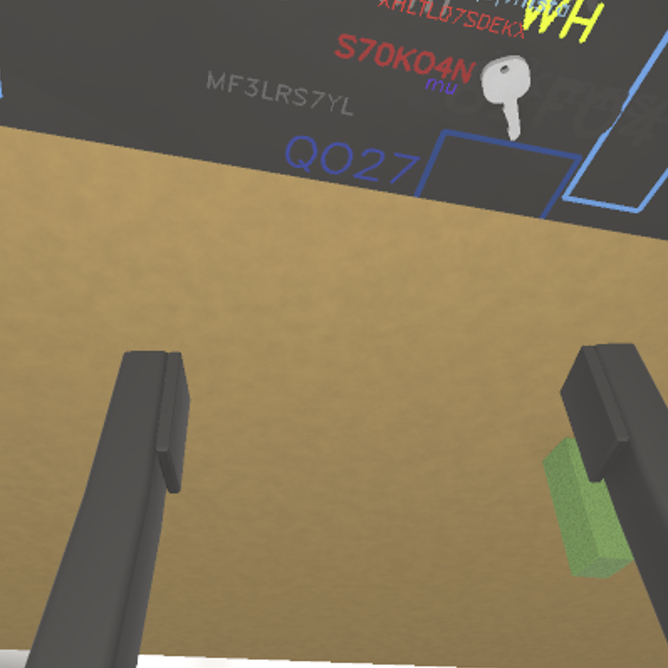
**Please find the distance between the key at x=507, y=88 and the gripper's fingertips.**
9.0 inches

**What's the distance from my viewpoint to the spot at x=640, y=128?**
13.5 inches

**With 4.7 inches more along my pointing direction, would I still be short of the spot at x=59, y=10?**
Yes

**Should you shift left or right to be lined up with the spot at x=59, y=10?**
Left

